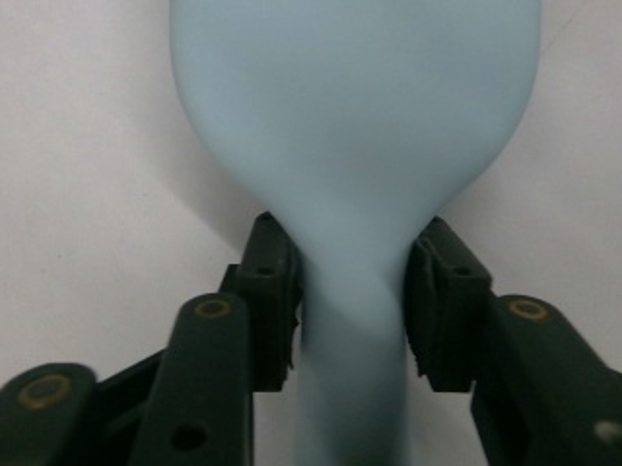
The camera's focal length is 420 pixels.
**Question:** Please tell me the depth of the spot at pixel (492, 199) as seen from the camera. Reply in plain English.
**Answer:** Looks like 11.2 centimeters.

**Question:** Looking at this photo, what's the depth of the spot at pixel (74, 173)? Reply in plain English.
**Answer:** Depth: 11.2 centimeters.

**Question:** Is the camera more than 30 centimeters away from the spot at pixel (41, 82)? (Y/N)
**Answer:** N

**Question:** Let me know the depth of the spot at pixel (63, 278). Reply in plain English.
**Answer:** The depth is 11.1 centimeters.

